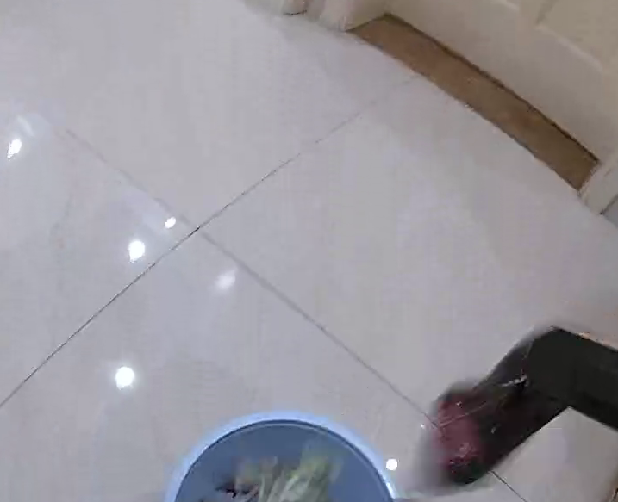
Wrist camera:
What's the z-distance of the point at (458, 90) from the camera? I need it in meters. Round it. 1.49 m
Where along the depth axis is the point at (318, 146), counting from the camera? I need it in meters. Round it. 1.19 m
How far is the point at (458, 90) from the point at (541, 322)? I need it in meters. Round it. 0.77 m
Tell me the distance between the camera and the point at (365, 409). I need it in meters. Round it. 0.84 m
Hey, which is nearer the camera, the point at (557, 190) or the point at (468, 32)? the point at (557, 190)
Estimate depth: the point at (76, 102). I need it in meters. Round it. 1.15 m
